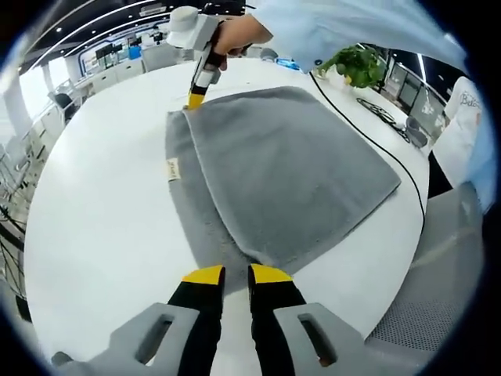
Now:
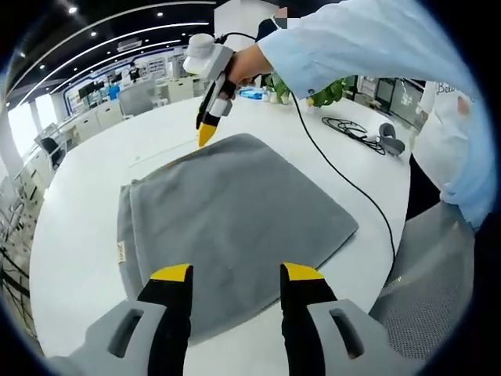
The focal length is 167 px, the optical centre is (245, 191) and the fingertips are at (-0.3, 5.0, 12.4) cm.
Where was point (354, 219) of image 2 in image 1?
[397, 174]
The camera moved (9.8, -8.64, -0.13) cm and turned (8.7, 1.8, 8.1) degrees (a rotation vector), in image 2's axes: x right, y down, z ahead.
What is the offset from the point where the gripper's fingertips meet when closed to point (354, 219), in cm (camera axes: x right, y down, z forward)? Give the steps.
Match in image 1: (397, 174)
Lens distortion: too large to triangulate
Depth ≈ 24.0 cm
Right of the camera ≈ 18.7 cm
Down from the camera ≈ 4.8 cm
From the fingertips = (right, down, depth) − fingertips = (18.7, 4.8, 24.0) − (-0.3, 5.0, 12.4) = (19.0, -0.2, 11.6) cm
Would closing now pinch that exact spot? no
